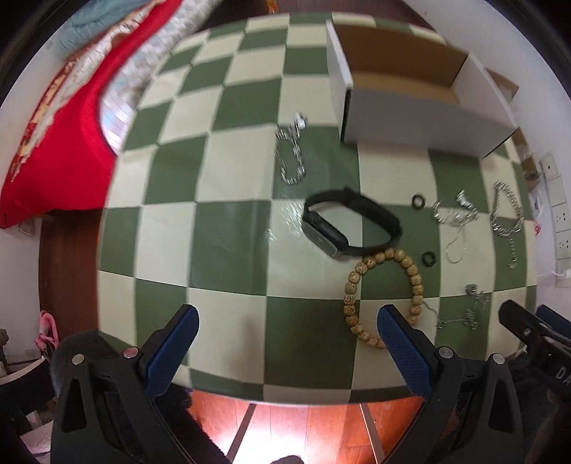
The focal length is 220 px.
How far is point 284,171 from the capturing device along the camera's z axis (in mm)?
189

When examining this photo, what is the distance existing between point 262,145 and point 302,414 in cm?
74.6

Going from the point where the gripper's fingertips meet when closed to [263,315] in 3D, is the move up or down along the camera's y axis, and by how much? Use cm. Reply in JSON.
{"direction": "down", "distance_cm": 2.6}

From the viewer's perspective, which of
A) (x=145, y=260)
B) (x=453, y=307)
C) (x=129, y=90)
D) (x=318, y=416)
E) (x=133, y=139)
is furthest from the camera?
(x=318, y=416)

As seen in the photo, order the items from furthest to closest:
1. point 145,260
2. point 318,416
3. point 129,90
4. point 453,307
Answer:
1. point 318,416
2. point 129,90
3. point 145,260
4. point 453,307

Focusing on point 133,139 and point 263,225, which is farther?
point 133,139

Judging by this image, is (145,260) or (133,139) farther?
(133,139)

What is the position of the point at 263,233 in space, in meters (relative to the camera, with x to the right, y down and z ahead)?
(-0.020, -0.007, 0.184)

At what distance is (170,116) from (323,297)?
0.281 metres

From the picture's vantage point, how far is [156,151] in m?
0.215

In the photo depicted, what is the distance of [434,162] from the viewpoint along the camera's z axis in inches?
6.77

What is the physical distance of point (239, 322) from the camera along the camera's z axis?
176 mm

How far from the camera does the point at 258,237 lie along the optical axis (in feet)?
0.603

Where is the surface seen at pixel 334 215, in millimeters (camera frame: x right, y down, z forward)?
(39, -22, 178)

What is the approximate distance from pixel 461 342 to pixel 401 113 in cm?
21.4

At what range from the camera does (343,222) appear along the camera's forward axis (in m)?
0.176

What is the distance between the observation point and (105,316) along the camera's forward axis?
196 millimetres

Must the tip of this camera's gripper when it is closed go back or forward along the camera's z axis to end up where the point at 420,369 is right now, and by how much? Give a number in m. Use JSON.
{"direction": "back", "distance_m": 0.068}

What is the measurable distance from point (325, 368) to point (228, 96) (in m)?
0.302

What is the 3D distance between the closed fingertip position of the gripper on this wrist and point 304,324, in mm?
52

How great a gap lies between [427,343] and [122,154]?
370 millimetres

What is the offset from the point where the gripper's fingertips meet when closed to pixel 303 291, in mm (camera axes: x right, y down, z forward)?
(14, 5, 43)

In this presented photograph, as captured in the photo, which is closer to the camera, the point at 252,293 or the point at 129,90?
the point at 252,293

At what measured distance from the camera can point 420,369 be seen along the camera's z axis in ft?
0.209

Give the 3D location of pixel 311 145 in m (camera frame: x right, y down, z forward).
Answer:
(0.023, -0.090, 0.190)

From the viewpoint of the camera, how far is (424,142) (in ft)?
0.546

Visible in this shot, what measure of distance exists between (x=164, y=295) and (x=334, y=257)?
0.543ft
